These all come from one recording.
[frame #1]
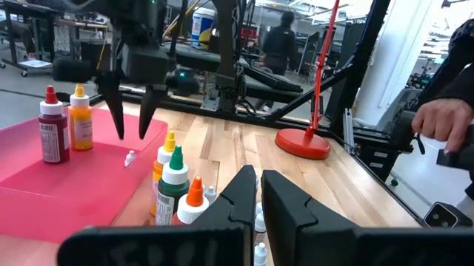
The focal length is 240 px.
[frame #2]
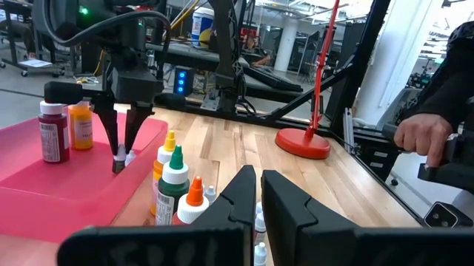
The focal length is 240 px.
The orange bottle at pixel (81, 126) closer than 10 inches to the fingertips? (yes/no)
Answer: No
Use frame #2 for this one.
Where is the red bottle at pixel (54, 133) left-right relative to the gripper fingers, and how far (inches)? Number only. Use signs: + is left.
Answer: 12.0
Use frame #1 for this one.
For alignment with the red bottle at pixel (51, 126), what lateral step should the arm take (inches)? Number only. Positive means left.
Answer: 12.0
